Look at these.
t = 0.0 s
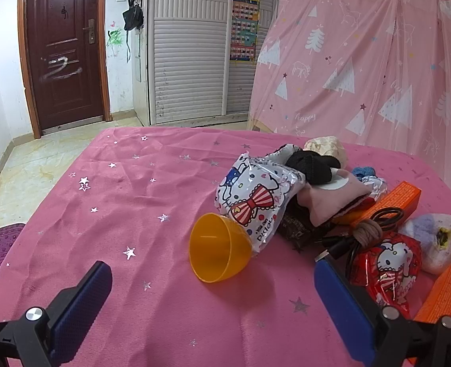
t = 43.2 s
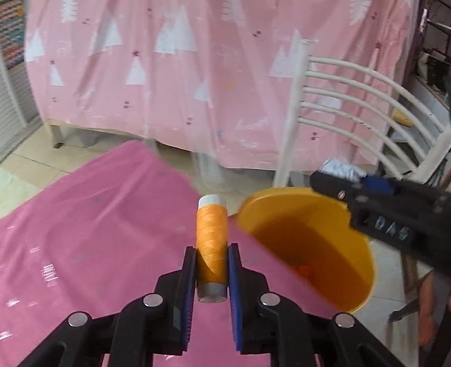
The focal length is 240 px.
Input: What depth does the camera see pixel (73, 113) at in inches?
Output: Maybe 48.4 inches.
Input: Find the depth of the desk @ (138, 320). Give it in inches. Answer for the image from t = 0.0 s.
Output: 4.6 inches.
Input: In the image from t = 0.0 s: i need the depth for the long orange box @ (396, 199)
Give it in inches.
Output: Looks like 6.9 inches.
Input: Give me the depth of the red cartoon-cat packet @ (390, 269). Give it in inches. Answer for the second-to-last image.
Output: The camera is 4.8 inches from the red cartoon-cat packet @ (390, 269).
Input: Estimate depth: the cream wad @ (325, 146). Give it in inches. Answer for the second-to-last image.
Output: The cream wad @ (325, 146) sits about 10.5 inches away.
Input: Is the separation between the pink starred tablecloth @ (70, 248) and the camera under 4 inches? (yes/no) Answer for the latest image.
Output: no
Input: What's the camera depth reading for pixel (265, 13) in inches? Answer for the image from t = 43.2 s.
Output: Roughly 31.5 inches from the viewpoint.
